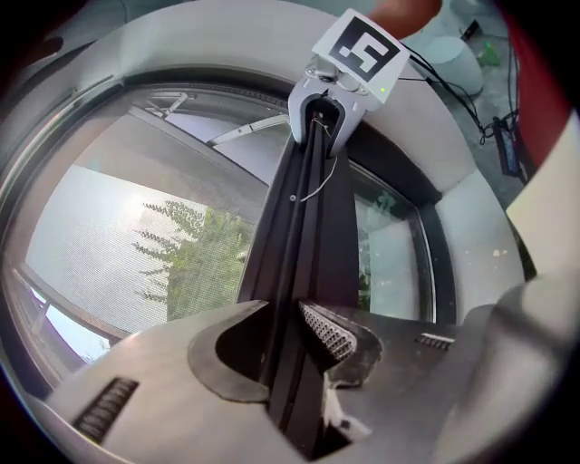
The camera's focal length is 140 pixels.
Q: What distance separates the black metal screen bar @ [304, 273] from the camera, in centimeters? Digits only.
A: 12
Q: What distance separates the surface at [184, 189] from the camera, in centimeters? Digits only.
A: 39
Q: What distance separates the surface at [198, 290] from the camera, in centimeters? Digits only.
A: 36
Q: What distance separates the surface at [385, 149] from the camera, in centimeters? Digits only.
A: 37
Q: What distance separates the surface at [391, 203] from the camera, in centimeters? Digits only.
A: 56
